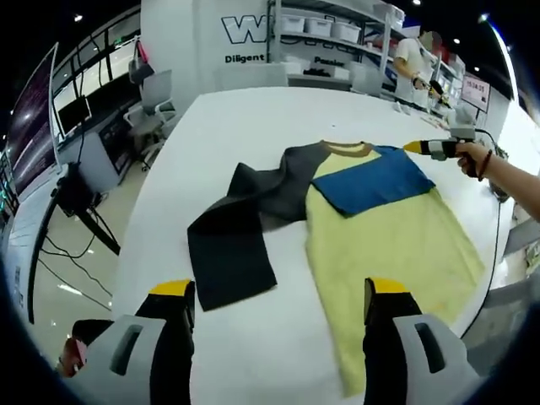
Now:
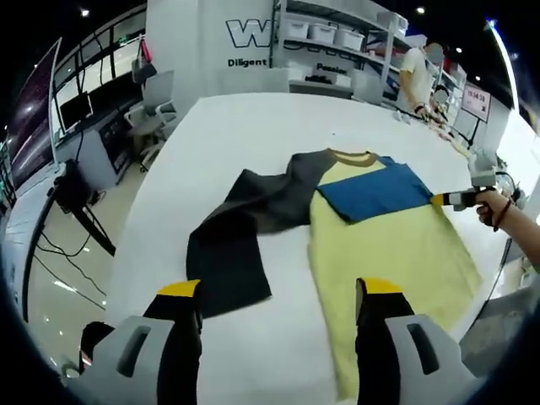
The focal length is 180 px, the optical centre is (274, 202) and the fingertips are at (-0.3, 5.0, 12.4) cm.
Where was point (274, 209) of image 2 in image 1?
[269, 206]
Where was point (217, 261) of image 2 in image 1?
[218, 256]
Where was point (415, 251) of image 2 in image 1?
[414, 241]
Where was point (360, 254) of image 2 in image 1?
[358, 248]
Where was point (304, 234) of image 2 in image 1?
[301, 230]
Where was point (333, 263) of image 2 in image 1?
[332, 259]
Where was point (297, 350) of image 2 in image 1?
[299, 346]
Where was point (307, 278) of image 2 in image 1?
[306, 274]
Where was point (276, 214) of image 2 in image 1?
[271, 211]
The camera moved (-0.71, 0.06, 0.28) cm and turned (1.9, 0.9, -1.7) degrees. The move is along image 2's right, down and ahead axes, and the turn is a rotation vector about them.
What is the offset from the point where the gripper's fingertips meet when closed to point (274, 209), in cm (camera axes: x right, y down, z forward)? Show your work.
In image 1: (269, 206)
Lens distortion: small
Without the rotation = (269, 206) rotated by (-1.9, -0.9, 1.7) degrees = (266, 212)
Parallax in x = 266 - 274 = -8 px, too small to triangulate
Depth ~ 23.9 cm
Right of the camera = (x - centre x) * depth / focal length = (274 - 274) * 23.9 / 180 = 0.0 cm
Down from the camera = (y - centre y) * depth / focal length = (209 - 202) * 23.9 / 180 = 0.9 cm
From the fingertips = (right, down, depth) - fingertips = (0.0, 0.9, 23.9) - (-0.3, 5.0, 12.4) = (0.3, -4.1, 11.5) cm
Between the fingers? no
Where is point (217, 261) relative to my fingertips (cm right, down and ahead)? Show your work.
In image 1: (218, 256)
Lens distortion: small
Without the rotation = (218, 256) rotated by (-1.9, -0.9, 1.7) degrees = (213, 261)
Parallax in x = 213 - 217 = -4 px, too small to triangulate
Depth ~ 19.8 cm
Right of the camera ~ -6.8 cm
Down from the camera ~ 7.1 cm
From the fingertips = (right, down, depth) - fingertips = (-6.8, 7.1, 19.8) - (-0.3, 5.0, 12.4) = (-6.5, 2.1, 7.4) cm
Between the fingers? no
